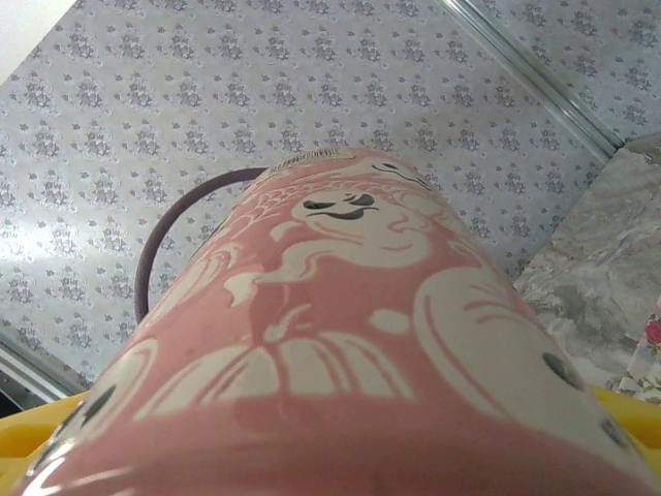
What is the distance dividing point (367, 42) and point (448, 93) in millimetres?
185

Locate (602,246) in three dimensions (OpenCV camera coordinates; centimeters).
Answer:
(41.1, -0.3, 60.6)

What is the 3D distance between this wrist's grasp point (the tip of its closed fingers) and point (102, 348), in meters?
0.777

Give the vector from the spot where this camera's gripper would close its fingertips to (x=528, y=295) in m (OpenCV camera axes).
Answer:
(0.331, 0.043, 0.585)

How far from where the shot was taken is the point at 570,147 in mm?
816

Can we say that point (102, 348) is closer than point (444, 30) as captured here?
Yes

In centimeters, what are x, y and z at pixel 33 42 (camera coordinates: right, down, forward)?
(-52.2, -36.0, 69.9)

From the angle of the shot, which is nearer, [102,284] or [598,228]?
[598,228]

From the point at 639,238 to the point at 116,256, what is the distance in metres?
0.837

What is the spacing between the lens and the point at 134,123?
2.374 ft

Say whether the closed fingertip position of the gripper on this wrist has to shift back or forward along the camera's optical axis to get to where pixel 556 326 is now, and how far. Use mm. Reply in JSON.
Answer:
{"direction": "forward", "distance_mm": 480}

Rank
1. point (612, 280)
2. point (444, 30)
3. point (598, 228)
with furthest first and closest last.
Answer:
point (444, 30) > point (598, 228) > point (612, 280)

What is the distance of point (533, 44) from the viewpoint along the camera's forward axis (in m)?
0.747

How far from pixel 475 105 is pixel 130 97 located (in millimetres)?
649

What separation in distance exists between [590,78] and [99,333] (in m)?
1.002

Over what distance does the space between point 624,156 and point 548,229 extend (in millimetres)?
182

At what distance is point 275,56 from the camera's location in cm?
74.9

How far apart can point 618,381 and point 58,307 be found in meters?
0.854

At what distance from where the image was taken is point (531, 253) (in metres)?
0.815

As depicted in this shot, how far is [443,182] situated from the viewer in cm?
78.8

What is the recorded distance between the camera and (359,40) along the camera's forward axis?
30.09 inches

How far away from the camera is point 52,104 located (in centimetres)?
70.5

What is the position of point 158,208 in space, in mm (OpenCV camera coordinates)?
(-316, -73, 733)

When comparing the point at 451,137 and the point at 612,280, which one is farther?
the point at 451,137

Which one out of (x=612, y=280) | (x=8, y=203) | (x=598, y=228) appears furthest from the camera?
(x=8, y=203)

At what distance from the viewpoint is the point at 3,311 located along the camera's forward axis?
0.710 m

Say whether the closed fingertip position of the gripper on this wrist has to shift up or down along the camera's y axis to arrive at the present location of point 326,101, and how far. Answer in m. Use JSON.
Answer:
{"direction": "up", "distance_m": 0.313}
